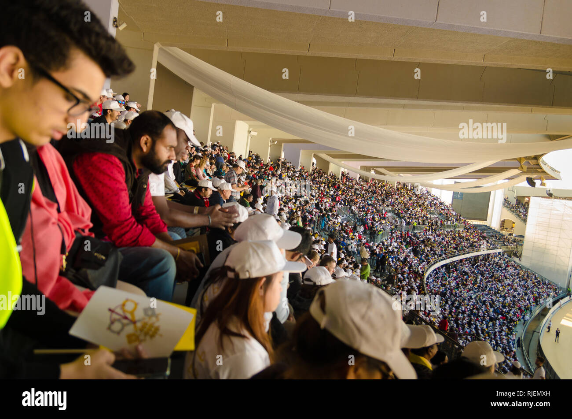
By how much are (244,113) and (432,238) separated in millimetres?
28684

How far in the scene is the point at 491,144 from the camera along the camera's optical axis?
21.2 feet

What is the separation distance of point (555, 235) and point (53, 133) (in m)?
42.2

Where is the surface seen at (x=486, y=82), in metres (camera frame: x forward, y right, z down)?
(9.38, 4.70, -2.98)

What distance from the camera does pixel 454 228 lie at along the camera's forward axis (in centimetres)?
3941

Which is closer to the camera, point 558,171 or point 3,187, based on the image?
point 3,187

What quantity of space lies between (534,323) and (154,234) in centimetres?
3074

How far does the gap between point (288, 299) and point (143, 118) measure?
1.82m

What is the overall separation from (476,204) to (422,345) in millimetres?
55718

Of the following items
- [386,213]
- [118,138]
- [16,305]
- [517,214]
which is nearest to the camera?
[16,305]

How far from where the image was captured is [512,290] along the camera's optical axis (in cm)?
3031

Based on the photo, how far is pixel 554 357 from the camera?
72.9ft

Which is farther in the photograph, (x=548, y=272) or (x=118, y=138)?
(x=548, y=272)

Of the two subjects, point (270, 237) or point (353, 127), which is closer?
point (270, 237)

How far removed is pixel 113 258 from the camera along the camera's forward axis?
4.55 ft

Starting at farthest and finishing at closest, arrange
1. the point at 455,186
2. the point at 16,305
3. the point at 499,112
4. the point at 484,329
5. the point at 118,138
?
the point at 484,329, the point at 455,186, the point at 499,112, the point at 118,138, the point at 16,305

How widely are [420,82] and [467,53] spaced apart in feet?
8.80

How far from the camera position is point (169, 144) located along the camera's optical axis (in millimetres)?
2064

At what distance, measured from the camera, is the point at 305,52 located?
727cm

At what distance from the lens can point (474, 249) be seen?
1387 inches

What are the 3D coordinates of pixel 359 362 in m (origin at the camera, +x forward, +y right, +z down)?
(1.00, 0.18, 0.38)

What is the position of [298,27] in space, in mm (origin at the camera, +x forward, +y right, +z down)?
(5793, 175, -2635)

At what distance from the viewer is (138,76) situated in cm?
720
